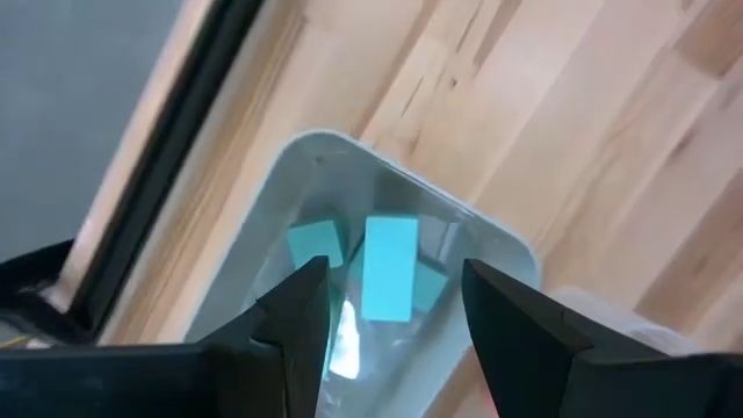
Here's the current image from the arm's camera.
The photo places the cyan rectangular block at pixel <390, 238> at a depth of 21.1 cm.
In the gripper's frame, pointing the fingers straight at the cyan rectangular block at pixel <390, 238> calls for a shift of 0.1 cm to the left and 3.1 cm down.
